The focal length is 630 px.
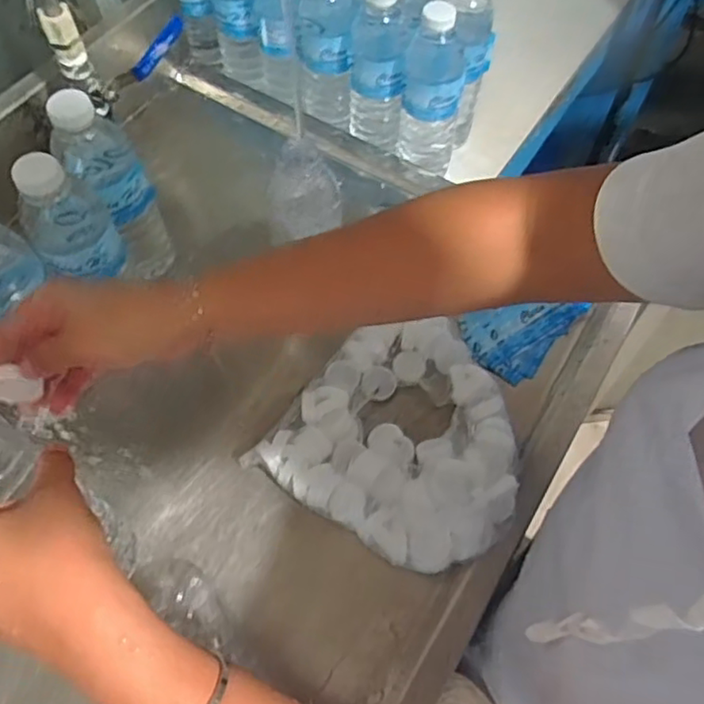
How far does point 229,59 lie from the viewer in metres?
0.756

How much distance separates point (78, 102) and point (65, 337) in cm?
20.4

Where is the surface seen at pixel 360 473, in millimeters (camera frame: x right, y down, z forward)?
(7, 102, 526)

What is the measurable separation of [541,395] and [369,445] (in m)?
0.171

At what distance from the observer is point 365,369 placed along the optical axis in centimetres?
57.5

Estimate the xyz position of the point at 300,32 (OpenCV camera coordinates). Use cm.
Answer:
(-5.4, -33.7, 66.7)

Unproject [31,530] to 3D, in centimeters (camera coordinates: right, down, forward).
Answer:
(-15.2, 8.5, 30.2)

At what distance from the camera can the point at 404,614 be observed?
19.78 inches

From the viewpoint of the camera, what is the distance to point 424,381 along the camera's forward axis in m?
0.575

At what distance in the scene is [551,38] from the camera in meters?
0.996

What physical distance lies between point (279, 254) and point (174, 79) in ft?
1.658

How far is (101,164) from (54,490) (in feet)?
0.926

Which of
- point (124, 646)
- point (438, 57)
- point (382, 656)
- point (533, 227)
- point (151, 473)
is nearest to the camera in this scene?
point (124, 646)

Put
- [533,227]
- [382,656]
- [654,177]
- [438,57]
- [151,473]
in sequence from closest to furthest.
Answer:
[654,177], [533,227], [382,656], [151,473], [438,57]

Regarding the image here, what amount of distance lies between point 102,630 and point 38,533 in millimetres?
56

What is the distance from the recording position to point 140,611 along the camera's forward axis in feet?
0.963

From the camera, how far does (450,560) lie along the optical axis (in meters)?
0.496

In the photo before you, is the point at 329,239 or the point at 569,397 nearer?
the point at 329,239

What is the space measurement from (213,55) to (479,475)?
0.586 meters

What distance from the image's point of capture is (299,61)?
2.252ft

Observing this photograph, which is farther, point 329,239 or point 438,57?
point 438,57

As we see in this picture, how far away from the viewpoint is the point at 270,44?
684 millimetres
